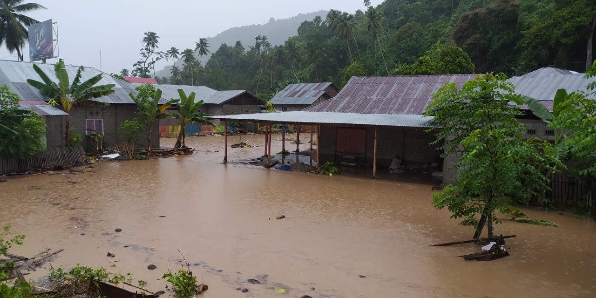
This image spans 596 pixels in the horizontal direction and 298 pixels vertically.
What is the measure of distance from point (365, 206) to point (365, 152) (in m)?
8.13

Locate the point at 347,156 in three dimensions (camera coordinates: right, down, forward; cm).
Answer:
(236, 37, 2014)

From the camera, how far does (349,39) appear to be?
6450cm

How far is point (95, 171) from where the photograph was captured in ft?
55.4

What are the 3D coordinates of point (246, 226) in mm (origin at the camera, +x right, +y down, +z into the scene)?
(-1196, 1797, 9742)

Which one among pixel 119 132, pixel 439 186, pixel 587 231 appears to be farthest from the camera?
pixel 119 132

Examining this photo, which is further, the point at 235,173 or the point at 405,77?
the point at 405,77

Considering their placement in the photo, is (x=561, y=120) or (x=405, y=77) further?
(x=405, y=77)

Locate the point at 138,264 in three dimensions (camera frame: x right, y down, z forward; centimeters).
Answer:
(-275, 199, 732)

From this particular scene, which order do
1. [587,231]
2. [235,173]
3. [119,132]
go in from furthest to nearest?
[119,132]
[235,173]
[587,231]

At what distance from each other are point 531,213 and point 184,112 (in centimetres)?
1668

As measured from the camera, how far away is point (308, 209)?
38.2ft

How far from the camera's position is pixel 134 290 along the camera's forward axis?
6.17 m

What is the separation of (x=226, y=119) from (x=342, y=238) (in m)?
11.4

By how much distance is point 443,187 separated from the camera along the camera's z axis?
1435 cm

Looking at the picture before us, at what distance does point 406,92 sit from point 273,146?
10.1 meters

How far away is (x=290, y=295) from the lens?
6.23 metres

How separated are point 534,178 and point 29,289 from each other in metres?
8.48

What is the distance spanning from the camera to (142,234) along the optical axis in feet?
29.5

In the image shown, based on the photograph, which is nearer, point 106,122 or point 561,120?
point 561,120

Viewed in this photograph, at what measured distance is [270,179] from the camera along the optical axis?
16016 mm

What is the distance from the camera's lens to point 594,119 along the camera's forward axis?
5500 millimetres

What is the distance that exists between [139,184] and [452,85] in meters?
11.0
